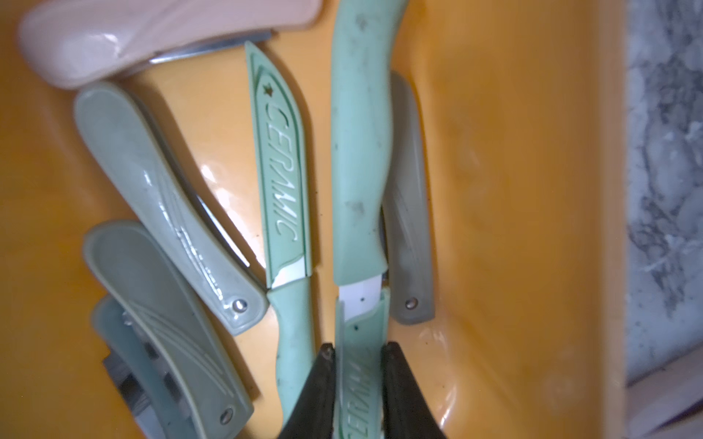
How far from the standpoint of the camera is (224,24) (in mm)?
86

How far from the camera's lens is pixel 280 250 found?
0.099 meters

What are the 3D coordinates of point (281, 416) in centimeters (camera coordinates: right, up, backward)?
(-3.6, -9.4, -12.5)

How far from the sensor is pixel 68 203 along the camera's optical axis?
0.090 m

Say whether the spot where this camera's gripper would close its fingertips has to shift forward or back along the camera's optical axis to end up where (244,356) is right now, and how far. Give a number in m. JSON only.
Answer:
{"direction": "forward", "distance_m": 0.021}

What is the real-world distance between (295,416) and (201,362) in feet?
0.204

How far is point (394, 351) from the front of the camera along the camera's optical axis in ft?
0.285

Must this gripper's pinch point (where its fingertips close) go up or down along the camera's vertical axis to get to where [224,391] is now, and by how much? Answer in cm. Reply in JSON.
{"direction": "down", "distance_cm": 1.9}

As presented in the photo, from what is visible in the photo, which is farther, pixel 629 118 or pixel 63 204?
pixel 629 118

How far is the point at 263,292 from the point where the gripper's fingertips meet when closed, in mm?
45

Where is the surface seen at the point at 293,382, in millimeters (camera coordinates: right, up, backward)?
(-26, -67, -108)

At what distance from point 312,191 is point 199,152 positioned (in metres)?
0.046

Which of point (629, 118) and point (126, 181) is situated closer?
point (126, 181)

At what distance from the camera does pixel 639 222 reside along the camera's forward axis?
0.398 ft

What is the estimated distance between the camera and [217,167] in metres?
0.097

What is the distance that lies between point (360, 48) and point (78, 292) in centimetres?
12.3

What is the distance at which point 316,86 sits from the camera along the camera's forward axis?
0.309 ft

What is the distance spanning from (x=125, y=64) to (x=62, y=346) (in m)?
0.089

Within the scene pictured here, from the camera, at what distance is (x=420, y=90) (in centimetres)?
9.5

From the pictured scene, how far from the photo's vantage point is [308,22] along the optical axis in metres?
0.088

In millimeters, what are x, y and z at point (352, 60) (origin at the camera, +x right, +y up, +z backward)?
(0, 40, -67)

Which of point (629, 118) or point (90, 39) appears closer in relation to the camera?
point (90, 39)

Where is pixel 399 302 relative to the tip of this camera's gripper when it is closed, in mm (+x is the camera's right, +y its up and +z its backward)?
(19, 17, -11)

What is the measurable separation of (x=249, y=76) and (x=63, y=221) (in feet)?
0.271

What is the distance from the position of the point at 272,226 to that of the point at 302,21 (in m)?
0.071
